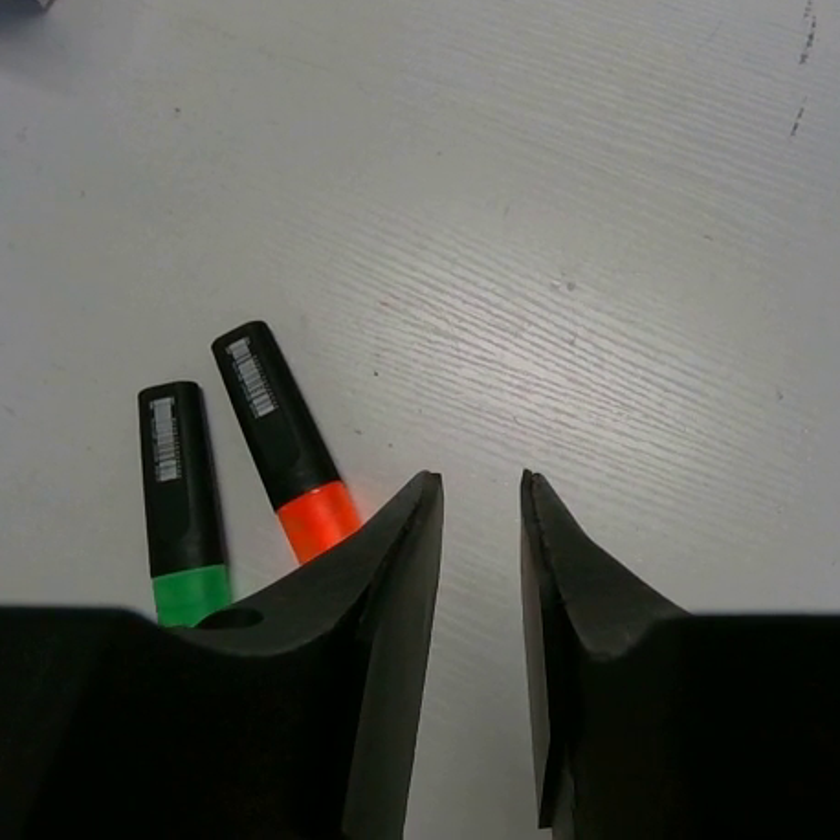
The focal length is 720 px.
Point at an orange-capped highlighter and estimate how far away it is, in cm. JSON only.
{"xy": [312, 501], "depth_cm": 26.2}
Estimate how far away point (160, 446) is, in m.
0.273
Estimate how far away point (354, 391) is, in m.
0.284
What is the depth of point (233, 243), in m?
0.298
